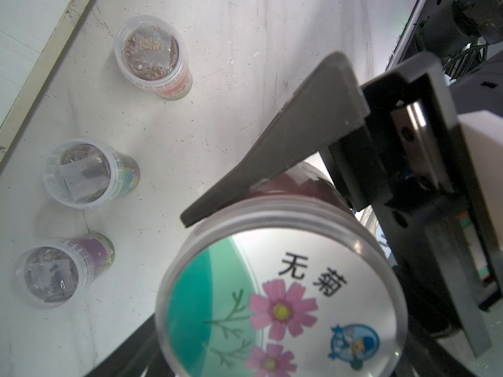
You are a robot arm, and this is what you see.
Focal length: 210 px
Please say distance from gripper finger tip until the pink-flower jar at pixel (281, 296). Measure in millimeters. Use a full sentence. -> The pink-flower jar at pixel (281, 296) lies roughly 38 millimeters from the fingertips.
